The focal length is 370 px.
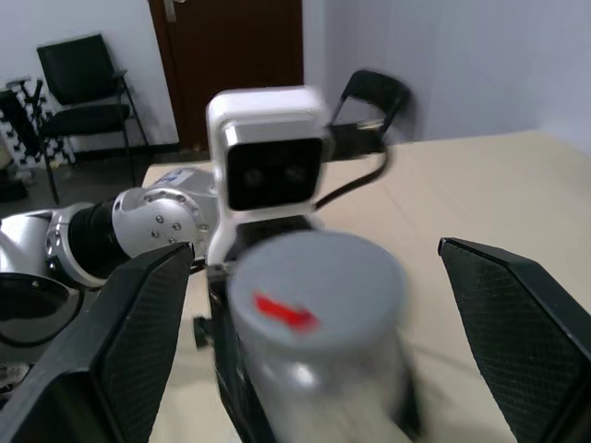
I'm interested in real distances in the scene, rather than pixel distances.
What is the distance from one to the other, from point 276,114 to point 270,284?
0.234 ft

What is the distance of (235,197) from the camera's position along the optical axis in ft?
0.497

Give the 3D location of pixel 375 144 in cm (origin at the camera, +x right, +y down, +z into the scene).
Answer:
(4.0, -3.5, 17.2)

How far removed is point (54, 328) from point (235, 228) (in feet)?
0.794

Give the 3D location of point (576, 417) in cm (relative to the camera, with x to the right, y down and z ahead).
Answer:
(4.8, 3.3, 6.1)

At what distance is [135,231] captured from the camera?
22.9 centimetres

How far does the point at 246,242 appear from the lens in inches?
6.33

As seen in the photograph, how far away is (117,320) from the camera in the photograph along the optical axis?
6.3 cm

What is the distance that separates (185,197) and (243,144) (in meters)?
0.103

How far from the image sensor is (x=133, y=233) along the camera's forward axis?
0.752 feet

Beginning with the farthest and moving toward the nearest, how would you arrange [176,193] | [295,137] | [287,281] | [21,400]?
[176,193]
[295,137]
[287,281]
[21,400]

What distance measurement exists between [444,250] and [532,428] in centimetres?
4.5

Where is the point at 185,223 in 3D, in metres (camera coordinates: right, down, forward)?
(-0.064, 0.003, 0.226)

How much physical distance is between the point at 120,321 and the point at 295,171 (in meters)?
0.100

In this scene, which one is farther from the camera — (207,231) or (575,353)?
(207,231)

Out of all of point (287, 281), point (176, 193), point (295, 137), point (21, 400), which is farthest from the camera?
point (176, 193)

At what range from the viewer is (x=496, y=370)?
7.7 centimetres

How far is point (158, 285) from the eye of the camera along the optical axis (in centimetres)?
7.8

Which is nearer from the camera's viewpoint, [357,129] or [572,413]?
[572,413]

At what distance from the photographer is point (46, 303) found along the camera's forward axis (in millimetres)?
251

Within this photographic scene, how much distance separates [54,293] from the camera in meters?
0.250

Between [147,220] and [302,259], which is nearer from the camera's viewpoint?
[302,259]

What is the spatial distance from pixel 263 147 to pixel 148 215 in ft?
0.394
